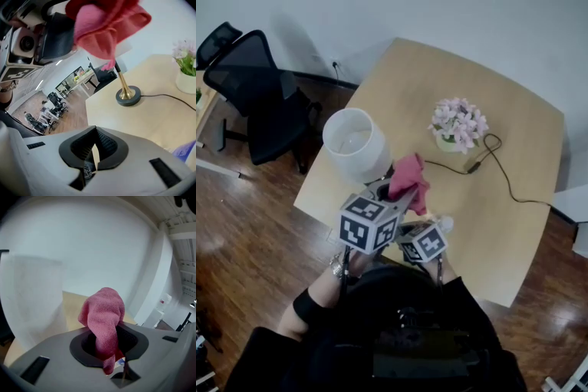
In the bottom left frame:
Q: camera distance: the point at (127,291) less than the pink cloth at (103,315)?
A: no
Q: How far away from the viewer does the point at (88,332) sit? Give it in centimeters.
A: 7
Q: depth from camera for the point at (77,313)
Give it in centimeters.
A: 51
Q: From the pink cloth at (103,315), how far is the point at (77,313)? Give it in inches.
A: 20
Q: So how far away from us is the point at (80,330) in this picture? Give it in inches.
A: 3
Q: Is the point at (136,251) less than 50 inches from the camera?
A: yes
